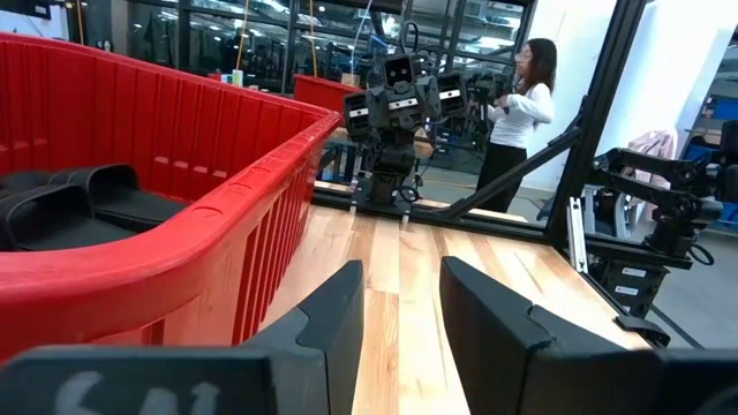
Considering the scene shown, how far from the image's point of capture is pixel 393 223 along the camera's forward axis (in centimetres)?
74.1

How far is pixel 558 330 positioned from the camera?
6.3 centimetres

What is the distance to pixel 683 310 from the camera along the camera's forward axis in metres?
2.639

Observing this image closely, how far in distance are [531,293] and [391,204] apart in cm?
32.2

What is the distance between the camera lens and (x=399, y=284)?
1.684 feet

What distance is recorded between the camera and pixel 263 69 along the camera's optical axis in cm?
454.6

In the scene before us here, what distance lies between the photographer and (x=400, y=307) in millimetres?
459

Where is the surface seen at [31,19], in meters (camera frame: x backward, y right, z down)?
(-3.194, -2.929, -1.655)

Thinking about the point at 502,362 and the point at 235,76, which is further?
the point at 235,76

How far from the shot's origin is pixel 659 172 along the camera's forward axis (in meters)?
0.744

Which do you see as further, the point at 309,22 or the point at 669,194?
the point at 309,22

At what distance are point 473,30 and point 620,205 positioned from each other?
3.207 meters

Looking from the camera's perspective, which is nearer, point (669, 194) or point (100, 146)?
point (100, 146)

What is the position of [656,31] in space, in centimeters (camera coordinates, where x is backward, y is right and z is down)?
(-377.5, 291.8, -183.5)

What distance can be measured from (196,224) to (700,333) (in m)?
3.220

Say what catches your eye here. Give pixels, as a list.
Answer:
- person (517, 110)

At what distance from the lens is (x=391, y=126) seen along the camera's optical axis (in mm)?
593
